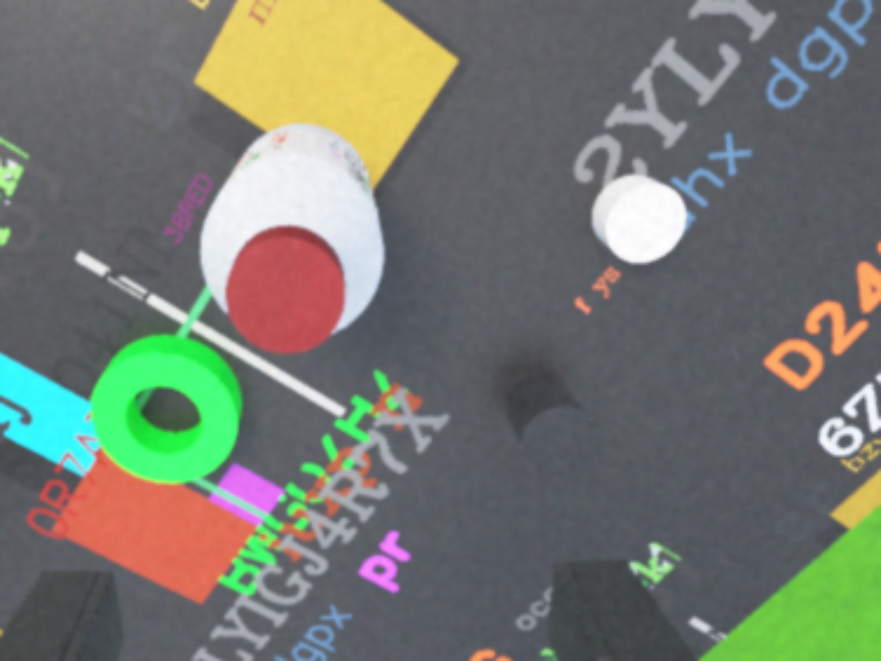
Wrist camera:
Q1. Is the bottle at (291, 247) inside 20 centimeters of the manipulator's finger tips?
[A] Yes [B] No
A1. A

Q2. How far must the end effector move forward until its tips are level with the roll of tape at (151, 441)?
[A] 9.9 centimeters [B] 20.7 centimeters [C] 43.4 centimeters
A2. B

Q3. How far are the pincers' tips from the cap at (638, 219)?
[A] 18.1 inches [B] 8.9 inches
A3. B

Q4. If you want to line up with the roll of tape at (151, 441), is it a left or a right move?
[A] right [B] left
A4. B

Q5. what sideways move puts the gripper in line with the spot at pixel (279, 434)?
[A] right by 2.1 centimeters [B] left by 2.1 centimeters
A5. B

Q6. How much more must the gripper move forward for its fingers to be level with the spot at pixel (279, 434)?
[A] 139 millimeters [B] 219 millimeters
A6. B

